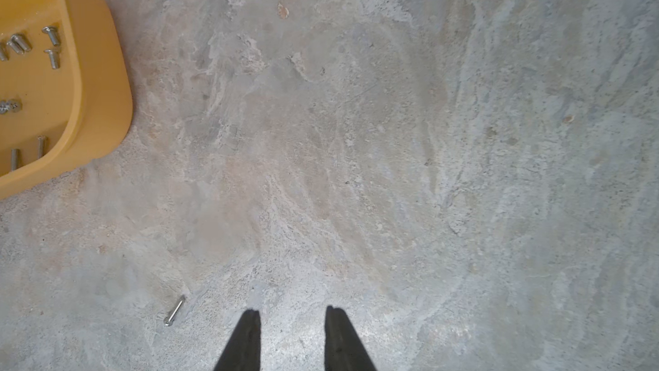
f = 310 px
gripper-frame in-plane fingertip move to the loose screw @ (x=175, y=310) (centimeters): 9.7 left and 13.5 down
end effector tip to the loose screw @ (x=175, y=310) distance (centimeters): 19.7
